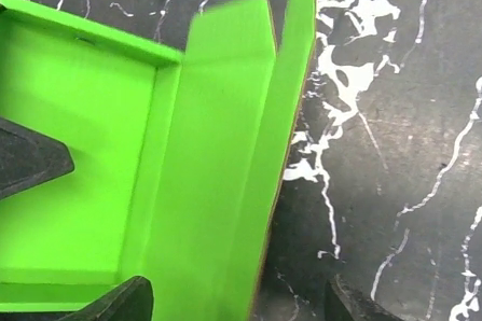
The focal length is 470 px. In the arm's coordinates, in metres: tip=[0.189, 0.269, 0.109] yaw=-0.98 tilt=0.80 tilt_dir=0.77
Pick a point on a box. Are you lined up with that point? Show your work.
Box: at (171, 120)
Spot straight below the gripper: (235, 287)
Error right in the image ≈ -0.039 m
Error up in the image ≈ 0.061 m
Image right, in the arm's axes = (cos(yaw), sin(yaw)) = (cos(-0.98), sin(-0.98)) = (0.557, -0.830)
Image up, in the arm's axes = (-sin(yaw), cos(yaw)) = (0.830, 0.557)
Move = error right × image right + error up × image up = -0.039 × (0.557, -0.830) + 0.061 × (0.830, 0.557) = (0.029, 0.066) m
Goal = tip + move = (0.189, 0.269) + (0.029, 0.066) = (0.218, 0.335) m
Length of the move = √(0.029² + 0.066²) = 0.072 m
Lined up (within 0.02 m)? 0.072 ≥ 0.02, so no
